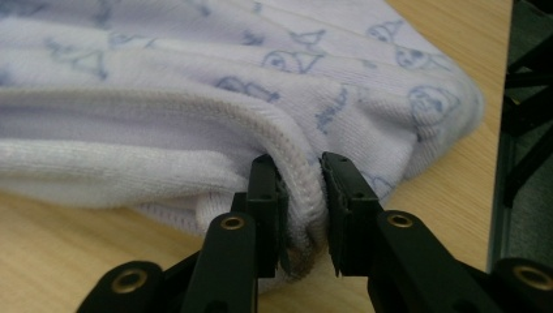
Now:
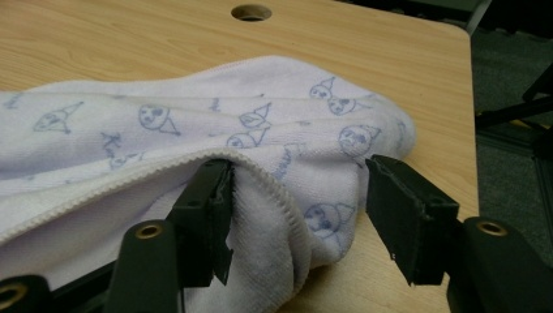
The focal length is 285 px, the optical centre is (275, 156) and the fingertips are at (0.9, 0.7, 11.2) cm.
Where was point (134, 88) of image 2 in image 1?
out of view
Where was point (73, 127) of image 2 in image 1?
out of view
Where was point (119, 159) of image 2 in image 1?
[122, 35]
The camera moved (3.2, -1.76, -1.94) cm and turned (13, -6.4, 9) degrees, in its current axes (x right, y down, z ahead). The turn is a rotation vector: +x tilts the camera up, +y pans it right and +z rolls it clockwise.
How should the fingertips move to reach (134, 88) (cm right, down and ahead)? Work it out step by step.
In image 1: out of view, so can't triangulate
Depth by eye ≈ 22.2 cm
Right of the camera ≈ -11.1 cm
Down from the camera ≈ -5.4 cm
From the fingertips = (right, down, depth) − fingertips = (-11.1, -5.4, 22.2) − (0.9, 0.7, 11.2) = (-12.0, -6.1, 11.0) cm
Between the fingers? no
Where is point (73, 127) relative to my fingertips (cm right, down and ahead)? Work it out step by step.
In image 1: out of view, so can't triangulate
Depth by eye ≈ 16.6 cm
Right of the camera = (x − centre x) × depth / focal length = (73 − 275) × 16.6 / 285 = -11.8 cm
Down from the camera = (y − centre y) × depth / focal length = (127 − 156) × 16.6 / 285 = -1.7 cm
From the fingertips = (right, down, depth) − fingertips = (-11.8, -1.7, 16.6) − (0.9, 0.7, 11.2) = (-12.7, -2.4, 5.4) cm
Between the fingers? no
